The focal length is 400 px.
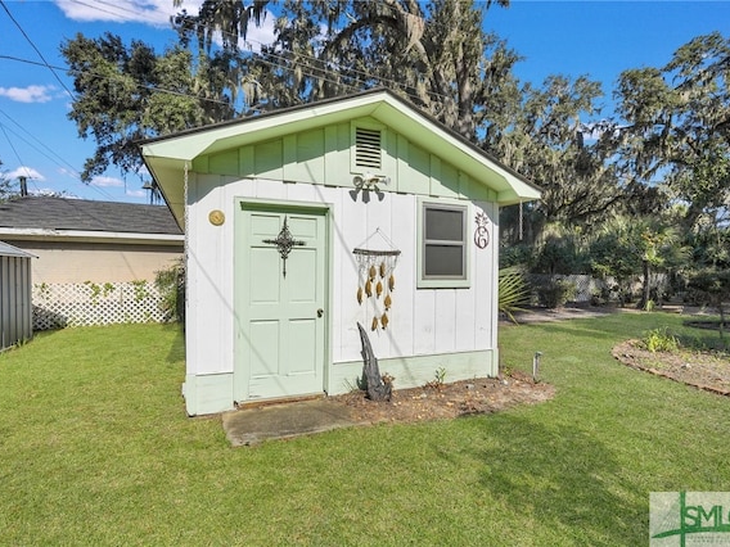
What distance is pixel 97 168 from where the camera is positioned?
59.0 ft

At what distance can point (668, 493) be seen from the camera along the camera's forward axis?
267cm

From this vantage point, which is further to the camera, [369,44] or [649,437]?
[369,44]

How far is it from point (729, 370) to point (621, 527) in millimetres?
5050

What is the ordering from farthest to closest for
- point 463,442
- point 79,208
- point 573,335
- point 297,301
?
1. point 79,208
2. point 573,335
3. point 297,301
4. point 463,442

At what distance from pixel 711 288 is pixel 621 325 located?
2050 millimetres

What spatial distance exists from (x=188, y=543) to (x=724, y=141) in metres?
23.8

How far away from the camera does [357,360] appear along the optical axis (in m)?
4.65

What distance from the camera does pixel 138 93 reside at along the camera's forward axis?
15432 mm

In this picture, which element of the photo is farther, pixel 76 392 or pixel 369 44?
pixel 369 44

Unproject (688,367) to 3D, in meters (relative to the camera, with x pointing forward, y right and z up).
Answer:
(5.86, 4.79, -1.40)

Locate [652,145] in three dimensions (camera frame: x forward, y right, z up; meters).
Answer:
(17.30, 12.55, 5.58)

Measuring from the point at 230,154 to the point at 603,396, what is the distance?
4958 mm

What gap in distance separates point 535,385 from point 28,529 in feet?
16.2

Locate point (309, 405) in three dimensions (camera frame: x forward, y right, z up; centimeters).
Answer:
(429, -59, -141)

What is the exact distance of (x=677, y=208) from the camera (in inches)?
775

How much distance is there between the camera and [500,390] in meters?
4.88

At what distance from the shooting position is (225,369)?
13.4 feet

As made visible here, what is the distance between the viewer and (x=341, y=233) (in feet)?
15.0

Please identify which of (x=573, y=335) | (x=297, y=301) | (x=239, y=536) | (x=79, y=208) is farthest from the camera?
(x=79, y=208)

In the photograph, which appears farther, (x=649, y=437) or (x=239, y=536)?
(x=649, y=437)

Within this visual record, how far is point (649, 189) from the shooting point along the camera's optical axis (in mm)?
17763

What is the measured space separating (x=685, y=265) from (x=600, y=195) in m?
5.97
